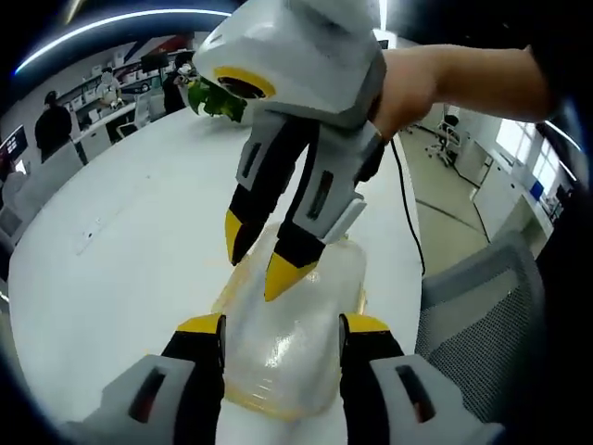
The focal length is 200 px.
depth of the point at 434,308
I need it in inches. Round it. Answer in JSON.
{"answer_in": 9}
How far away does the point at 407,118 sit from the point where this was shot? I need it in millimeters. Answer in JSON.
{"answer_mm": 86}
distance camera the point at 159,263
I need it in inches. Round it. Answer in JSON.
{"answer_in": 9}
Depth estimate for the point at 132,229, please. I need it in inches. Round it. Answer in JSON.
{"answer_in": 11}
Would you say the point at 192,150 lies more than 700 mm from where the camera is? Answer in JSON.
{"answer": false}
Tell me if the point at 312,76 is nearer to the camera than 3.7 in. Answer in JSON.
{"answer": true}
